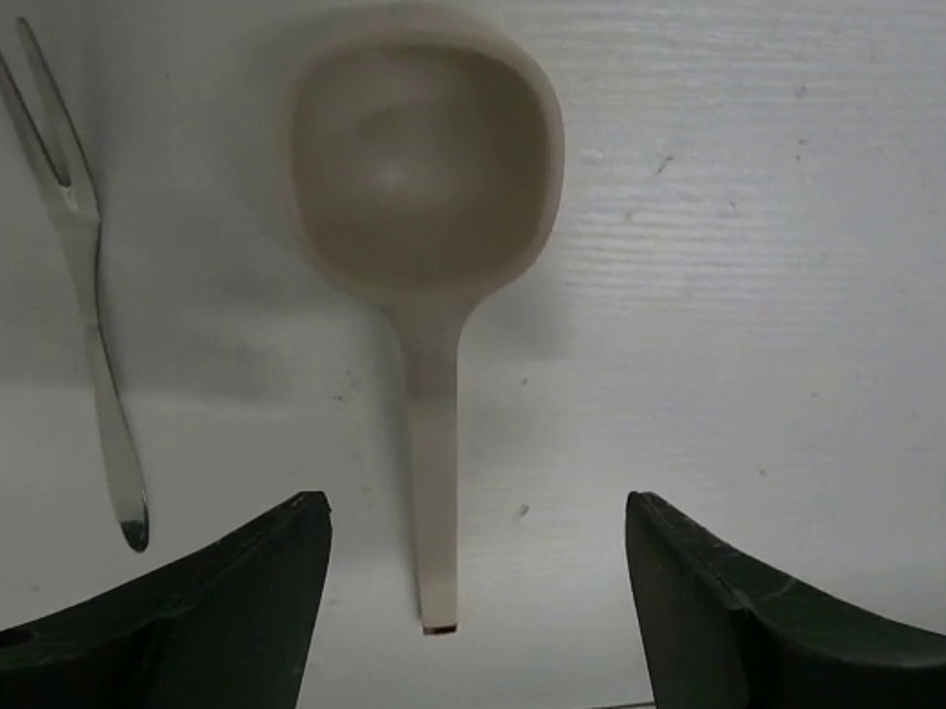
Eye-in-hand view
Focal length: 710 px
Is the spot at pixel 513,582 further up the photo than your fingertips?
no

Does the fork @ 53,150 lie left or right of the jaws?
left

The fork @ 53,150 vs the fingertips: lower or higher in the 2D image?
higher

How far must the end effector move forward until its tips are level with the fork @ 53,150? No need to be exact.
34 millimetres

